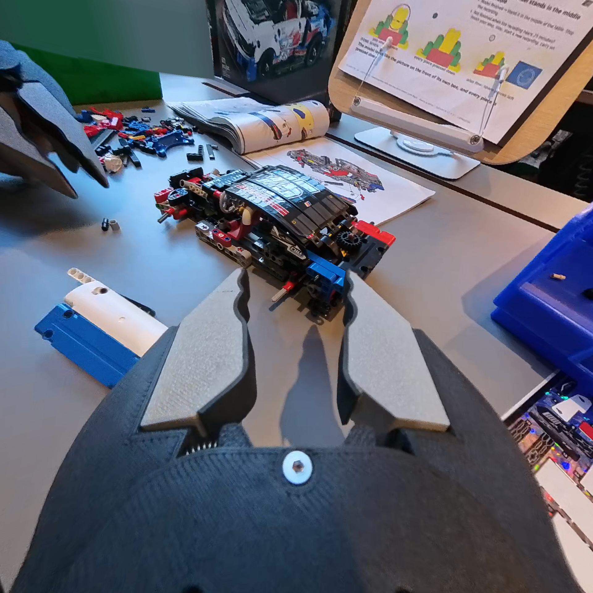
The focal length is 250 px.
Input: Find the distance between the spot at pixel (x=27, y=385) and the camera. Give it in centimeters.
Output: 15.9 cm
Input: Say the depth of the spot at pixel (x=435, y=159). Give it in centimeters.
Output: 48.2 cm
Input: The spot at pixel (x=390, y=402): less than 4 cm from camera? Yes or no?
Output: No
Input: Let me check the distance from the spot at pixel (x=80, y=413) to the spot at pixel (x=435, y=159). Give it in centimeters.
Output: 61.9 cm
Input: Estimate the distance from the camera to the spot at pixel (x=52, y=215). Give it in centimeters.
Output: 26.4 cm
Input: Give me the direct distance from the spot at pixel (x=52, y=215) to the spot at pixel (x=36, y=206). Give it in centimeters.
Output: 2.6 cm
